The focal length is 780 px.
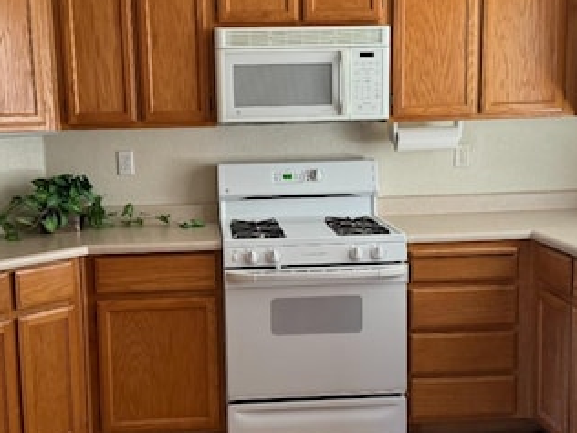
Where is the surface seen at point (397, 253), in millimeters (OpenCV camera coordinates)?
(432, 146, 3118)

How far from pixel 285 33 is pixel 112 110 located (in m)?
0.79

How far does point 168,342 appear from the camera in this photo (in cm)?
315

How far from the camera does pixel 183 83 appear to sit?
328 cm

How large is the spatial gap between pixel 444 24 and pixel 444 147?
0.58 metres

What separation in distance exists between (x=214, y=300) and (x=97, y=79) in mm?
1040

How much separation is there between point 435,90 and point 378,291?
932 millimetres

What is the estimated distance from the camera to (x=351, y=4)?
332cm

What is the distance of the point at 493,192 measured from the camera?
3793 millimetres

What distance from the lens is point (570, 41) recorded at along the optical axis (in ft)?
11.3

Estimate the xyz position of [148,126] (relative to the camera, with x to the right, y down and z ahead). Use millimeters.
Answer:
(-595, -380, 3313)

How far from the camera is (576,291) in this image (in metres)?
2.88

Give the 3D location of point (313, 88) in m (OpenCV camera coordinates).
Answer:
(0.10, -0.54, 3.30)

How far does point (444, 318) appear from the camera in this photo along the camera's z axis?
3.25 m

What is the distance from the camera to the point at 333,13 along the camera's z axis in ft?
10.9

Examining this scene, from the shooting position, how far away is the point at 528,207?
381 cm

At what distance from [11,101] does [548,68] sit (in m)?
2.27

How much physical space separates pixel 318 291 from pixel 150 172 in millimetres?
1035
